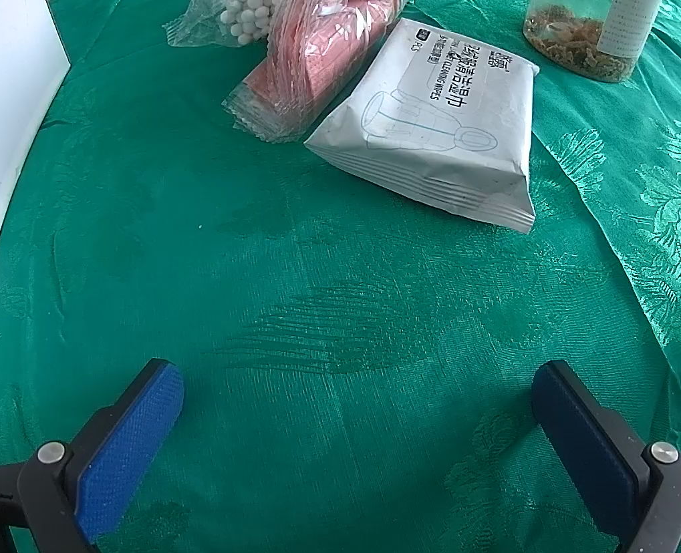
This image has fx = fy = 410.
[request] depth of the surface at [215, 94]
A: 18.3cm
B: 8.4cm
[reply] A
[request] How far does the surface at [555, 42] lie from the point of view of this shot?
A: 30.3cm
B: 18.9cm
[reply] B
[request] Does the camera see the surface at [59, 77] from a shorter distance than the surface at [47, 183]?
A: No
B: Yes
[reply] A
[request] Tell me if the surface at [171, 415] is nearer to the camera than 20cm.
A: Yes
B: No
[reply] A
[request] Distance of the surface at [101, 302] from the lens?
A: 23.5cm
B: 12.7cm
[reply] B
